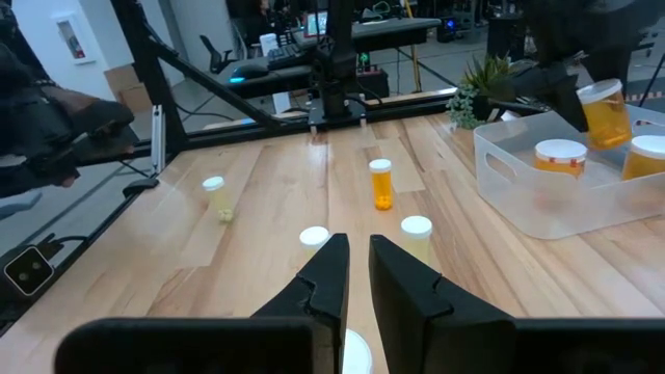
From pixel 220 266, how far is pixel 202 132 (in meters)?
0.492

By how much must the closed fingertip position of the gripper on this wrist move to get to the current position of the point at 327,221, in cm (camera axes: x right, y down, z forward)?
(-1.7, 2.3, 31.7)

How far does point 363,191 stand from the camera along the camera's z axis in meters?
0.479

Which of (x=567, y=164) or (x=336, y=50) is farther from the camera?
(x=336, y=50)

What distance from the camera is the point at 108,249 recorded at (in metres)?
0.439

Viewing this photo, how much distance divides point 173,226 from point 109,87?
436.5 centimetres

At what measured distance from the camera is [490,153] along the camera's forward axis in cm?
36.9

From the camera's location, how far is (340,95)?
27.85 inches

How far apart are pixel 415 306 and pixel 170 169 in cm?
68.1

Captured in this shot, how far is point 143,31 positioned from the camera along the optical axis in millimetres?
636

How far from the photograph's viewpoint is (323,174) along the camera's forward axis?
0.547 m

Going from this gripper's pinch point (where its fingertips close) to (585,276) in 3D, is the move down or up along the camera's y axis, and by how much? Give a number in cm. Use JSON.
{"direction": "down", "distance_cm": 5.9}

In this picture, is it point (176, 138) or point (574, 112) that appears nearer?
point (574, 112)

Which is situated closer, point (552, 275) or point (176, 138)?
point (552, 275)

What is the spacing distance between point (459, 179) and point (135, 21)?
2.110 feet

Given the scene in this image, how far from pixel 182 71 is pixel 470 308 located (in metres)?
0.758

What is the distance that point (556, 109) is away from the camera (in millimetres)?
379

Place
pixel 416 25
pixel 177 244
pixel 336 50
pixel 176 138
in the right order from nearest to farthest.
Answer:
pixel 177 244 → pixel 336 50 → pixel 176 138 → pixel 416 25

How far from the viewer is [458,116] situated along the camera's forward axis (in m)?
0.631

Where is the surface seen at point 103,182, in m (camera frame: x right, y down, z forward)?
(-0.447, -0.013, 0.653)

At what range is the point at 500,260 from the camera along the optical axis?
1.067 feet

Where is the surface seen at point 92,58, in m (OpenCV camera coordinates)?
(-2.701, -1.466, 3.764)

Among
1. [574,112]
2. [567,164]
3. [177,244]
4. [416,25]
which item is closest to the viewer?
[567,164]

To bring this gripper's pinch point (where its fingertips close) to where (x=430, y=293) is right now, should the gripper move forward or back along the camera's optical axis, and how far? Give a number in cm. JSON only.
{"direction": "back", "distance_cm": 4.2}

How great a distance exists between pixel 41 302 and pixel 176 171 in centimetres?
32.3

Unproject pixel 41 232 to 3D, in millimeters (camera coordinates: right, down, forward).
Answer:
(-448, 67, 513)

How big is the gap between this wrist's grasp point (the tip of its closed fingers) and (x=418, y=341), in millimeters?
45
